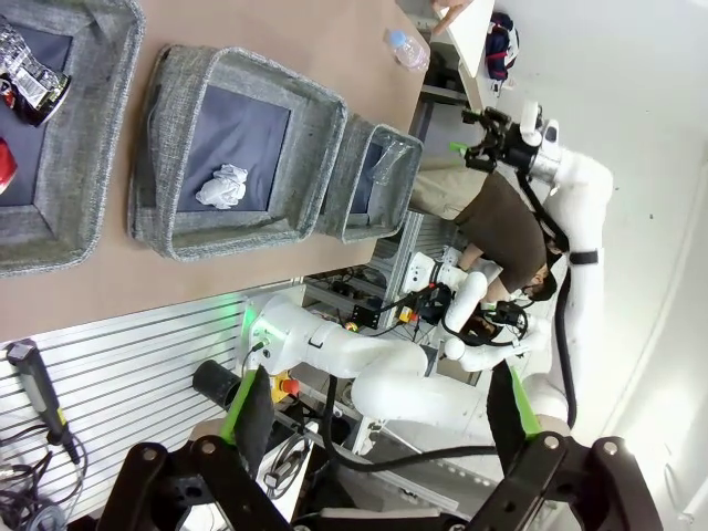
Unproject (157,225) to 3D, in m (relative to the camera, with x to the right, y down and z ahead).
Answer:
(-0.199, -0.046, 0.365)

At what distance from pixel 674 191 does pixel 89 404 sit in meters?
3.640

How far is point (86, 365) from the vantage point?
53.4 centimetres

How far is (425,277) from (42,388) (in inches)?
70.22

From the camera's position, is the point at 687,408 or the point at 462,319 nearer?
the point at 462,319

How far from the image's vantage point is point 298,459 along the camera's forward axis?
45.27 inches

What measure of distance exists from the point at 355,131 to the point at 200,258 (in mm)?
361

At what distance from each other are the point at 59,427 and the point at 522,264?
191.7 centimetres

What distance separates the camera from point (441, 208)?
2.055m

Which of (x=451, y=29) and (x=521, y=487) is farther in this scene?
(x=451, y=29)

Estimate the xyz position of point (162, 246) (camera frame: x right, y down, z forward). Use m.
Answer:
(-0.193, -0.025, 0.364)

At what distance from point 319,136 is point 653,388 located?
10.786ft

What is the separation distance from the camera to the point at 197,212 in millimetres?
474

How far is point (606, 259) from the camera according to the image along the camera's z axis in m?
2.811

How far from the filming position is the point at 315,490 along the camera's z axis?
8.626ft

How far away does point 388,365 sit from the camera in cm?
78.5

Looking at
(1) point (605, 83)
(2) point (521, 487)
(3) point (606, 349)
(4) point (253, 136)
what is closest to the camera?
(2) point (521, 487)

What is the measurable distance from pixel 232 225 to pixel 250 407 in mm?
455

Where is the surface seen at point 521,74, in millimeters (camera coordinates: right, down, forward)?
(1370, -1643, 2879)

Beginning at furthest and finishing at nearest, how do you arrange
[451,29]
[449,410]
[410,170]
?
[451,29] > [410,170] > [449,410]

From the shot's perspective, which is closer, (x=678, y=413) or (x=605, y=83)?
(x=678, y=413)

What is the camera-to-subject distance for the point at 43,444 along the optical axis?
45.0 cm

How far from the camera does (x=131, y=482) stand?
78 mm
